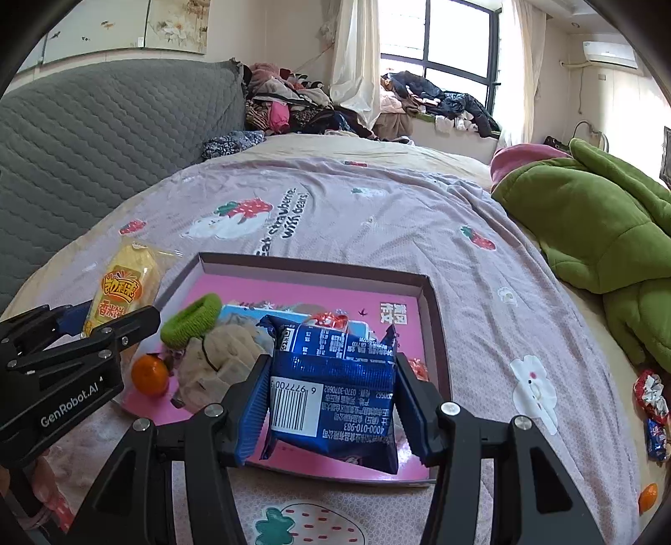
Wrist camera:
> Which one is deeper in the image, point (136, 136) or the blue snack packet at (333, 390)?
point (136, 136)
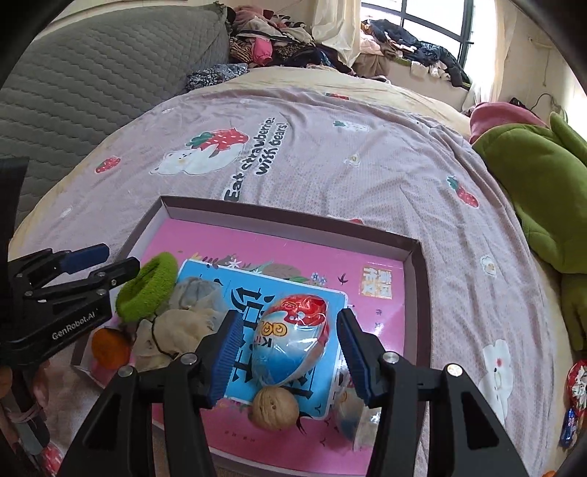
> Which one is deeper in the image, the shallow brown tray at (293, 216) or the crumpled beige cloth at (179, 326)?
shallow brown tray
